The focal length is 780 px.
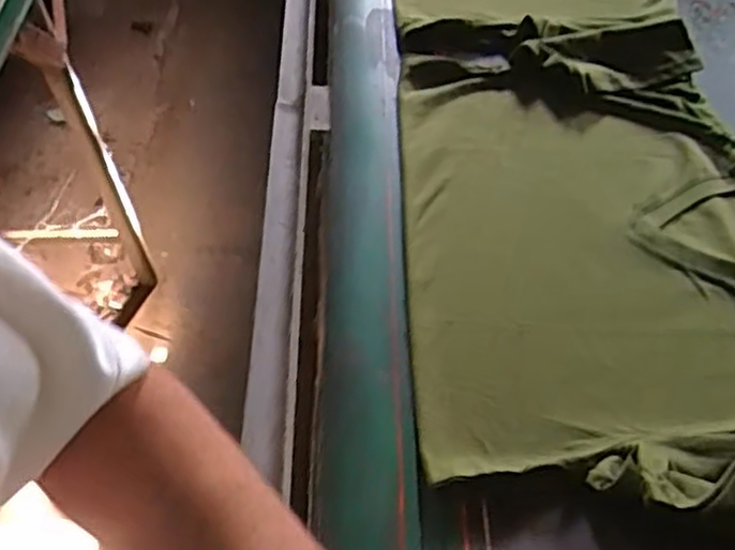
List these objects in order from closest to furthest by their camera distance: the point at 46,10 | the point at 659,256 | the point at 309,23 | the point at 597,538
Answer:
the point at 597,538 < the point at 659,256 < the point at 309,23 < the point at 46,10

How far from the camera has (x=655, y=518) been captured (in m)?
0.566

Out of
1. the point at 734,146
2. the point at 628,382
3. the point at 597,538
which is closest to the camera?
the point at 597,538

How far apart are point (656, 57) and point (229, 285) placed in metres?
1.268

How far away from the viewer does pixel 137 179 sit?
2.125 m

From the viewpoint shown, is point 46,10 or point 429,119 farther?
point 46,10

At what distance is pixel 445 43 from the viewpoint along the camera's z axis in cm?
93.7

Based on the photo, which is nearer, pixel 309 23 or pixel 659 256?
pixel 659 256

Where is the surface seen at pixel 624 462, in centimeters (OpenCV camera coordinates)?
(19.8, 14.5, 58.7)

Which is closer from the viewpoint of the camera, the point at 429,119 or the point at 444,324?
the point at 444,324

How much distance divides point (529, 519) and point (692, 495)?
0.398 ft

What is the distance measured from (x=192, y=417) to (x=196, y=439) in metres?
0.012

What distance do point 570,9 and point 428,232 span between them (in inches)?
18.59

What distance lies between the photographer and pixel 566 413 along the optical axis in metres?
0.632

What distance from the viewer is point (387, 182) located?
828mm

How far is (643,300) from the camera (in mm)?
709

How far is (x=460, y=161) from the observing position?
32.31 inches

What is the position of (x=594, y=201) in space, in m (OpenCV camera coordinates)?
(0.230, -0.074, 0.777)

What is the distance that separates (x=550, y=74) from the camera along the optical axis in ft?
2.969

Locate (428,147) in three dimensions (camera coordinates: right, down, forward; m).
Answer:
(0.065, -0.137, 0.833)

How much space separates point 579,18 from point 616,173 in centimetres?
31.4

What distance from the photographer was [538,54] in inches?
36.11

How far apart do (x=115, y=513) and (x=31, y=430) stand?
0.061m
